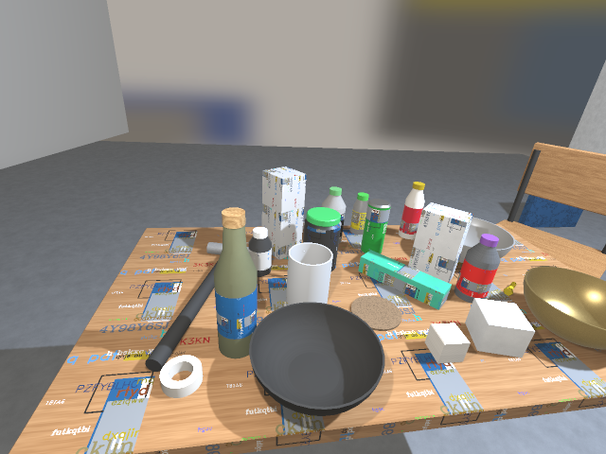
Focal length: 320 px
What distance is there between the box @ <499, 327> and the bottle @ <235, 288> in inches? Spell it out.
Sixteen inches
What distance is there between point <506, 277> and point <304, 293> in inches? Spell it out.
Twenty inches
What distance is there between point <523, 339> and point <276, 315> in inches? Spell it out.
Fifteen inches
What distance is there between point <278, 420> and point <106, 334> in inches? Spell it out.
Twelve inches
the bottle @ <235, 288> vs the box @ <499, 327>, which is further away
The box
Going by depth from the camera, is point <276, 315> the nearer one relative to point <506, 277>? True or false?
True
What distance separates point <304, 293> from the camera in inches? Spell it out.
Twenty-three inches
